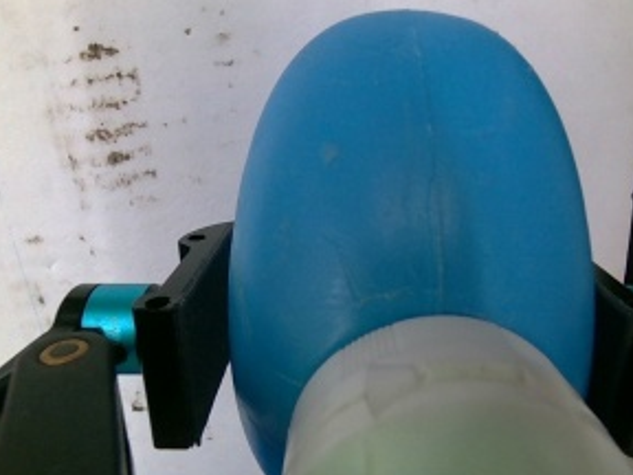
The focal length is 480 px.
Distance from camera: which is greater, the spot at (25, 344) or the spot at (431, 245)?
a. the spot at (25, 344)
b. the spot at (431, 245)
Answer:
a
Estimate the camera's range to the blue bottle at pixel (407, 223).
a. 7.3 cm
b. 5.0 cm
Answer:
a
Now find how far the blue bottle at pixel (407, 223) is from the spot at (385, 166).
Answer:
1.0 cm
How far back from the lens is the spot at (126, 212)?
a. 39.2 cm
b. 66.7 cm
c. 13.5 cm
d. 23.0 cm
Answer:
d
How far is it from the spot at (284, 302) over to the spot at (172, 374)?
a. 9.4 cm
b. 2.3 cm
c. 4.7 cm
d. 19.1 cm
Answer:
b
